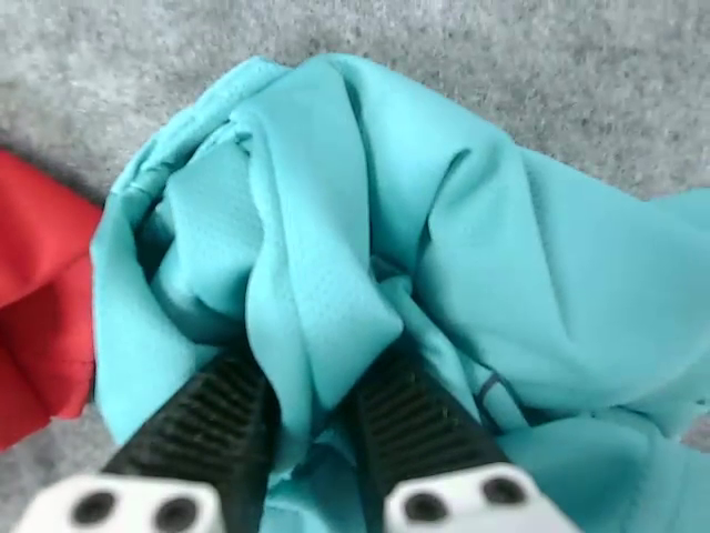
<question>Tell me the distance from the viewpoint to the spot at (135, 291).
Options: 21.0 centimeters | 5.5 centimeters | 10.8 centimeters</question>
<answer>10.8 centimeters</answer>
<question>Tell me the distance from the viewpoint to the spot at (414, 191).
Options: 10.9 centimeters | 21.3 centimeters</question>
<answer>10.9 centimeters</answer>
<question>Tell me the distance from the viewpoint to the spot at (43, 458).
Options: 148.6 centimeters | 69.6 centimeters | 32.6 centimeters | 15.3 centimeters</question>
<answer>15.3 centimeters</answer>
